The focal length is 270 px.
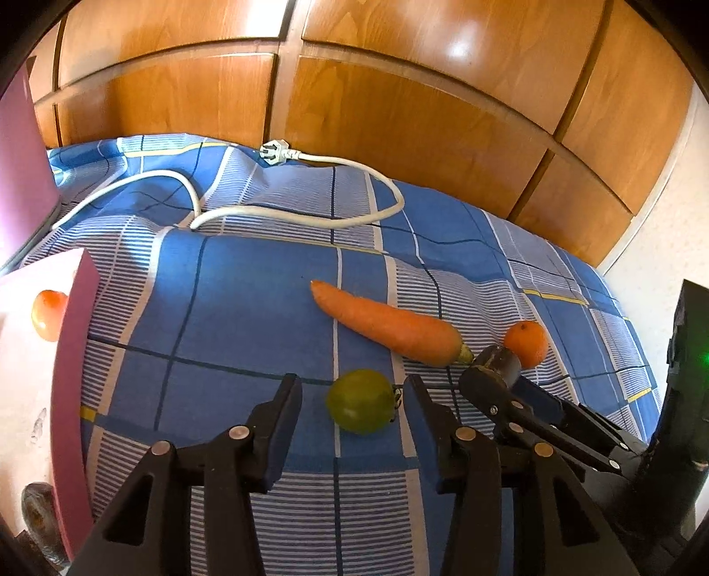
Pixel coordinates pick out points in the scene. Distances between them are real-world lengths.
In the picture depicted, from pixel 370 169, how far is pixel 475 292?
16.8 centimetres

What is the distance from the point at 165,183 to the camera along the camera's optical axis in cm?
22.3

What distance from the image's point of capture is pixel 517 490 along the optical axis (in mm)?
63

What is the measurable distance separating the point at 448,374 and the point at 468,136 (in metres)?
0.307

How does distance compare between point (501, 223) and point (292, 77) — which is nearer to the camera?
point (292, 77)

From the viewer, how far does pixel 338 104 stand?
0.827 feet

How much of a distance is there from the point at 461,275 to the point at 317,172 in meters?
0.182

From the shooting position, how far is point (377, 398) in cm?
12.4

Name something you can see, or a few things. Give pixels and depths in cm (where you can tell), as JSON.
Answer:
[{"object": "white power cable", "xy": [304, 219]}, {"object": "wooden wardrobe", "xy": [399, 102], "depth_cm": 25.2}, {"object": "carrot", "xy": [387, 326], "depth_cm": 16.1}, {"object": "orange", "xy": [526, 344], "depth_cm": 17.3}, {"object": "blue checked sheet", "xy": [248, 301], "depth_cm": 16.3}, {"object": "red-orange tomato", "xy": [48, 313]}]

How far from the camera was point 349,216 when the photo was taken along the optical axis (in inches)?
9.57

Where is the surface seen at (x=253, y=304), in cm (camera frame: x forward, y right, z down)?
(16.3, -6.2, -0.3)

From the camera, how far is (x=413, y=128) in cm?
27.9

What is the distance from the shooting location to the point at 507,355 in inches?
5.99

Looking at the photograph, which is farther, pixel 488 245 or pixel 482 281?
pixel 488 245

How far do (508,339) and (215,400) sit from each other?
0.669 feet

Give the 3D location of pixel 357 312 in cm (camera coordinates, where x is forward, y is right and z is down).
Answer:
(16.4, 0.3, 0.2)

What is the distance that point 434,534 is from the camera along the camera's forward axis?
103 millimetres

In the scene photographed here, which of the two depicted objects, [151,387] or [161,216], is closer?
[151,387]
